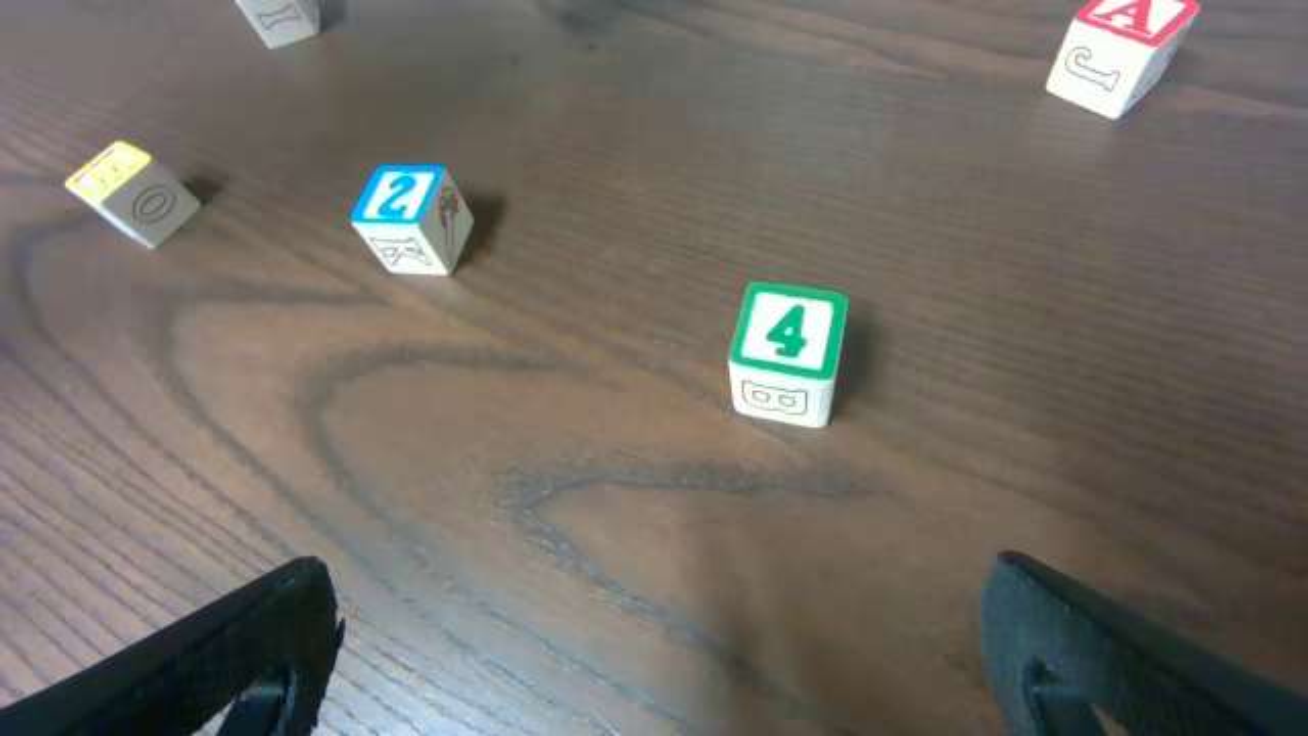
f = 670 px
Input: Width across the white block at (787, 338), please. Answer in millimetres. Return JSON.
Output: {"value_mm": 29}
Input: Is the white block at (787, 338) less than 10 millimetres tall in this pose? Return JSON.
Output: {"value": false}
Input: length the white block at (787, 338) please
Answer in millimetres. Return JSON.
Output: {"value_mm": 41}
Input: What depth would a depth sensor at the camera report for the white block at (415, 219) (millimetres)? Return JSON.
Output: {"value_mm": 235}
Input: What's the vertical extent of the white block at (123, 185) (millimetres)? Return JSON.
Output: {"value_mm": 30}
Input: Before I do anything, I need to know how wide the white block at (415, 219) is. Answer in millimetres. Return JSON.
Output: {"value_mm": 44}
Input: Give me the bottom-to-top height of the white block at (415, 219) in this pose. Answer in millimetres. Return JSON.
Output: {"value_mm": 31}
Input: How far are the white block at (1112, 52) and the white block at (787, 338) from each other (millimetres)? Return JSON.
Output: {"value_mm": 166}
